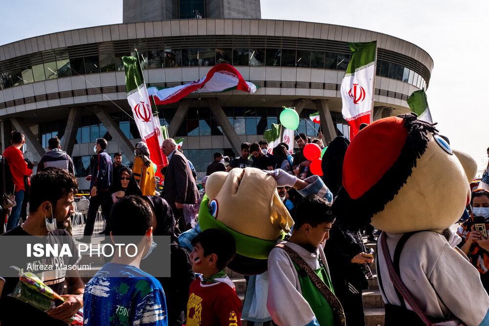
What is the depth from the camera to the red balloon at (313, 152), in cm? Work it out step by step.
Opposite edges: (303, 152), (321, 152)
Real size parallel to the image plane ≈ 30.8 cm
Size in pixels = 321 − 303 = 18 px
Focal length ≈ 410 px
Depth = focal length × real size / size in pixels = 410 × 30.8 / 18 = 701.6 cm
